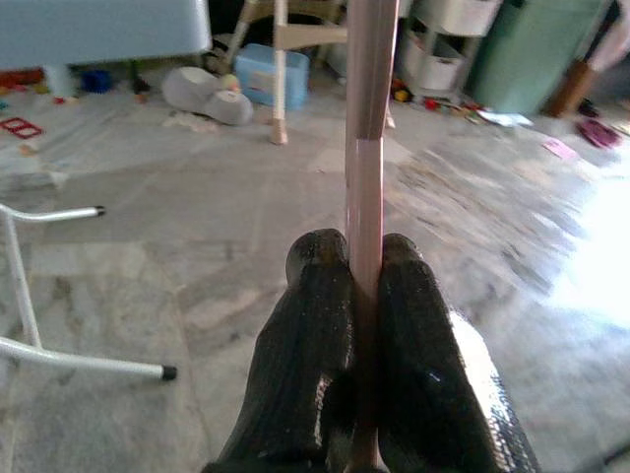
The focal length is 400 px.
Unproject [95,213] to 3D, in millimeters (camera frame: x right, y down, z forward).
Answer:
(-612, -59, 1123)

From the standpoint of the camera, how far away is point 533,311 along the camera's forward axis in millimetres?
1095

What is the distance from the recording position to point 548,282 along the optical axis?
1.19 metres

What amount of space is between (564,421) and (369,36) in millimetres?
1074

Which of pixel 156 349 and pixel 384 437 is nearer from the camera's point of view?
pixel 384 437

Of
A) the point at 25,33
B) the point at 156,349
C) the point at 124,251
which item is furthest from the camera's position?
the point at 124,251

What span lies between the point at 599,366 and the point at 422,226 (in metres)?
0.59

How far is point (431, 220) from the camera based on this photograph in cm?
132.4

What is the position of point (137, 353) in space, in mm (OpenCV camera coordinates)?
(-383, 259, 869)

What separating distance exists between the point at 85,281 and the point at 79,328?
0.14 m

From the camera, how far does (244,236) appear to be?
45.17 inches

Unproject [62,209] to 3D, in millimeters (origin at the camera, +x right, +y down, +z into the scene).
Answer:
(-719, -71, 1143)

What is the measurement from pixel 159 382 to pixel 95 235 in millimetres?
484

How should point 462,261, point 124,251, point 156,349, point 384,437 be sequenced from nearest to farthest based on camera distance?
1. point 384,437
2. point 156,349
3. point 124,251
4. point 462,261

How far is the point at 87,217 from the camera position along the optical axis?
3.698 ft

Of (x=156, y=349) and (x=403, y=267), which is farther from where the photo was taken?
(x=156, y=349)

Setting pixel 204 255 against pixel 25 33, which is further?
pixel 204 255

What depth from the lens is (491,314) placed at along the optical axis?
106.9cm

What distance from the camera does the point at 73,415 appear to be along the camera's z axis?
770 mm

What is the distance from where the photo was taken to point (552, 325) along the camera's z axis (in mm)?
1070

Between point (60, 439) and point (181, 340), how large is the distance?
271mm

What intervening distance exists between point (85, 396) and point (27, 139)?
1001 millimetres

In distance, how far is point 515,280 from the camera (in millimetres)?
1174
